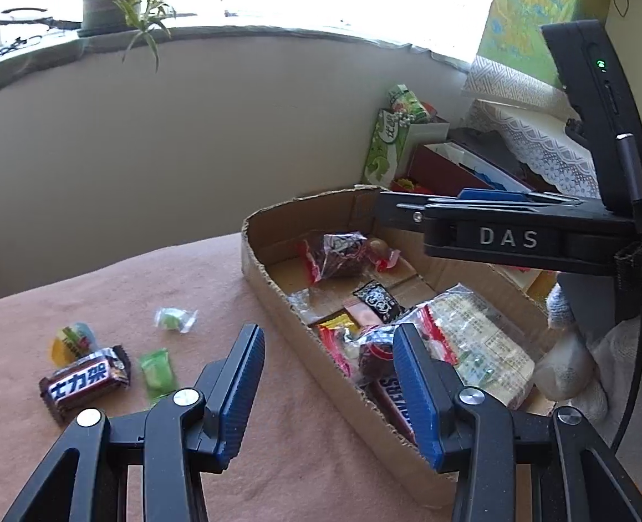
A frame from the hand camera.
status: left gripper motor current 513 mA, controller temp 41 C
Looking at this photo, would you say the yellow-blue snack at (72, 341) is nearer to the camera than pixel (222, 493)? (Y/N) N
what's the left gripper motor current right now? 513 mA
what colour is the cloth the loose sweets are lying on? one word Pink
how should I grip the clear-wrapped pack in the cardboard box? Grip it gently across its sides with light force so the contents don't get crushed.
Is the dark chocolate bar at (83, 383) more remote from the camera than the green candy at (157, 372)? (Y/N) N
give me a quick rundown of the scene An open cardboard box of packaged snacks sits on a cloth-covered surface, with a few loose wrapped sweets and a bar to its left. Two black grippers with blue finger pads reach in from the bottom edge, and a black device arm comes in from the right. Behind are a pale wall, a bright window and some more boxes.
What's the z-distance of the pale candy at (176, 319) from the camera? Around 9.8 inches.
